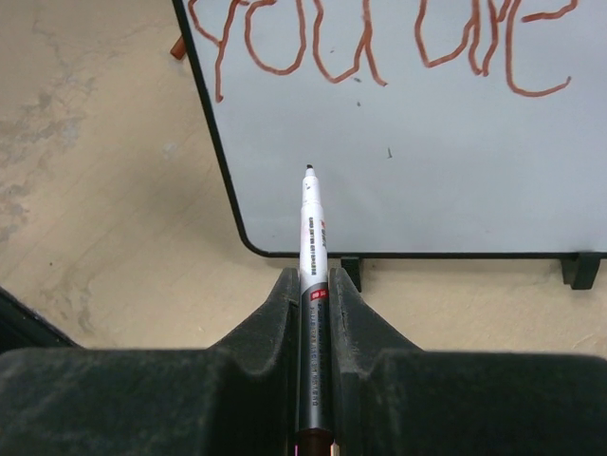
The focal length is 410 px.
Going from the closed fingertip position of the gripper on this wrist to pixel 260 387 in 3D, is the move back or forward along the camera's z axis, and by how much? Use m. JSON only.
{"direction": "back", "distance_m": 0.099}

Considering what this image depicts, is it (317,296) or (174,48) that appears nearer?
(317,296)

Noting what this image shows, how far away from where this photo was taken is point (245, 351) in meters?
0.077

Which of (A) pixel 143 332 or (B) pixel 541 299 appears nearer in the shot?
(B) pixel 541 299

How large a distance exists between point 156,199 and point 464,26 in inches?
11.06

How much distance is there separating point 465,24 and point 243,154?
0.468 feet

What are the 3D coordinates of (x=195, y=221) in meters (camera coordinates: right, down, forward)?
(-0.092, -0.005, 0.357)

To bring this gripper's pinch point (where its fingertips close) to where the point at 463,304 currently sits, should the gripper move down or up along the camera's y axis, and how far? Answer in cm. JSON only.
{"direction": "down", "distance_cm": 3.9}

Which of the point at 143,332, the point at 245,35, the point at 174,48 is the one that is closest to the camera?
the point at 245,35

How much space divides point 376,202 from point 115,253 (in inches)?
9.20

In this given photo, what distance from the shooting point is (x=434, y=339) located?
295 millimetres

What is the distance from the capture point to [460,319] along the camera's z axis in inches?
11.64

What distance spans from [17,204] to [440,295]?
388 millimetres

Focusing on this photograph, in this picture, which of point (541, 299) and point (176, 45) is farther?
point (176, 45)

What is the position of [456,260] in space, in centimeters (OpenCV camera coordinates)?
(11.7, 2.5, 30.8)

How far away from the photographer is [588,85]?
0.199 m

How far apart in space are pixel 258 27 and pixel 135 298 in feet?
0.788

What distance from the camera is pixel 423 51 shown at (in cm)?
20.4

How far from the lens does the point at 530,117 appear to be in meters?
0.214

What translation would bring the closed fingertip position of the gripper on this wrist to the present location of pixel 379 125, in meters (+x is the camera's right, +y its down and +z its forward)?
(0.039, -0.076, 0.084)

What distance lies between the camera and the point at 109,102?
411mm

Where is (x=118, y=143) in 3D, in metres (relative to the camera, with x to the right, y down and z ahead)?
(-0.174, -0.079, 0.394)

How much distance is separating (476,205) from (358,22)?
13.0 cm

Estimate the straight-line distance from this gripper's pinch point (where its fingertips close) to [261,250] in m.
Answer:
0.166

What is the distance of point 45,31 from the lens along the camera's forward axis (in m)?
0.454

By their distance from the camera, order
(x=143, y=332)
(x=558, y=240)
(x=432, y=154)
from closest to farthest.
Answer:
(x=432, y=154) < (x=558, y=240) < (x=143, y=332)

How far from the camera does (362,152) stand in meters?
0.245
